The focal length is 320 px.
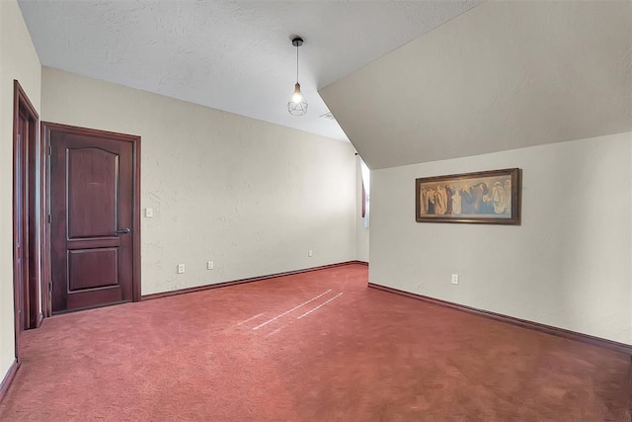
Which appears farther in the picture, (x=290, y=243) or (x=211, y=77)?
(x=290, y=243)

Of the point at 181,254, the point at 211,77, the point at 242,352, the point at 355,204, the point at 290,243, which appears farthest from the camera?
the point at 355,204

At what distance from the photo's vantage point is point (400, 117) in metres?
3.64

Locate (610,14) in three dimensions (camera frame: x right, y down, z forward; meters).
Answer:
(1.92, -1.28, 2.06)

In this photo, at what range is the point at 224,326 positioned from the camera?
10.2ft

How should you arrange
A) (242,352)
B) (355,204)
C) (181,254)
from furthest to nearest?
(355,204)
(181,254)
(242,352)

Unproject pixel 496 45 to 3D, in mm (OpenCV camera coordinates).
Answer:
(1451, -1328, 2539)

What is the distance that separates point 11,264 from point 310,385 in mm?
2213

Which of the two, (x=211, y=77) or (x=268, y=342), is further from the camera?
(x=211, y=77)

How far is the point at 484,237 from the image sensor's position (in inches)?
138

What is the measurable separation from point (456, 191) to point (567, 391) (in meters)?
2.25

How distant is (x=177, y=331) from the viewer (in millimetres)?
2982

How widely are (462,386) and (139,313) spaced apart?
10.6 ft

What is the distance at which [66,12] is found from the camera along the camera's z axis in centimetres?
247

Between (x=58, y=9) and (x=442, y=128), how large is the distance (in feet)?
11.9

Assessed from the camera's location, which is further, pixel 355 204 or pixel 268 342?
pixel 355 204

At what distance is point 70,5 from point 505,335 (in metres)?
4.55

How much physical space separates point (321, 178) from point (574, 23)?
14.3 ft

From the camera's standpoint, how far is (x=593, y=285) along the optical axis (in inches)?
108

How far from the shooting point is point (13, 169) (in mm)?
2283

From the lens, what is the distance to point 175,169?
427cm

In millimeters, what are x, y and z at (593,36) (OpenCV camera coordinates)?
(1939, -1219, 2199)

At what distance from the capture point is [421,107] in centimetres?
339
